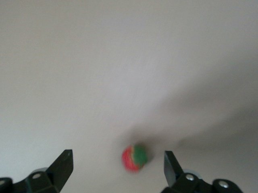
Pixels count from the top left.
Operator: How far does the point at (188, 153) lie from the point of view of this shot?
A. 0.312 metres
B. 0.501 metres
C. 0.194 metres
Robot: C.
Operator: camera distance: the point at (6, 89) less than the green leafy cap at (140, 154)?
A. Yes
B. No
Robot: B.
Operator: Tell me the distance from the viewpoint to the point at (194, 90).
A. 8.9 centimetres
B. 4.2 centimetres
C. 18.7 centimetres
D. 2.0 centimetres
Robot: C.
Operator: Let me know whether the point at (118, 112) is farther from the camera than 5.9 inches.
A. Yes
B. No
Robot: A.
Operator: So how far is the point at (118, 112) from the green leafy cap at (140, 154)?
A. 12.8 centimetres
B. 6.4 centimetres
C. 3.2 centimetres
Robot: B.
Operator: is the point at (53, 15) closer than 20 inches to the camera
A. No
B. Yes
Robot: B.
